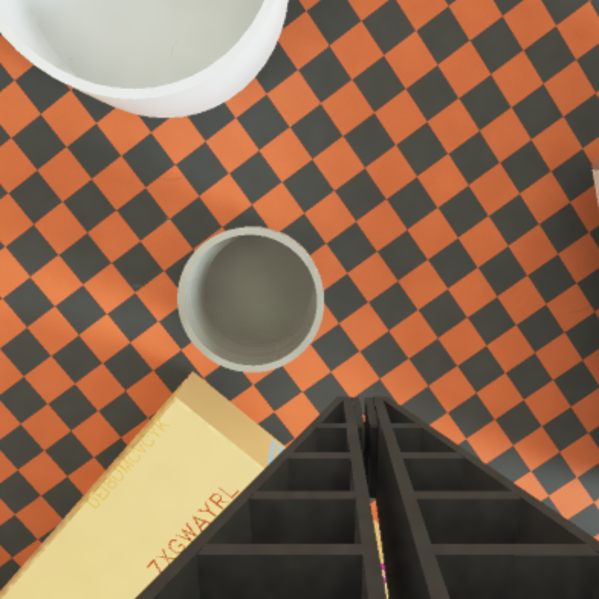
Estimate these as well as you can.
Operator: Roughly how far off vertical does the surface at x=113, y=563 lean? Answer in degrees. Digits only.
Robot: 90
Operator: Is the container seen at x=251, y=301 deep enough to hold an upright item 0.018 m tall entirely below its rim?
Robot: yes
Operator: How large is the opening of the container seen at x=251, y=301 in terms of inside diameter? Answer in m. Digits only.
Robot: 0.035
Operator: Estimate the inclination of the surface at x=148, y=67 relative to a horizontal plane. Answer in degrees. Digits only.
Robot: 0
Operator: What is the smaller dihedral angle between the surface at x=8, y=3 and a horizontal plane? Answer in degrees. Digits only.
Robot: 89
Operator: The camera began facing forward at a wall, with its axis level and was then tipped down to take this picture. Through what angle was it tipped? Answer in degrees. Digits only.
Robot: 82
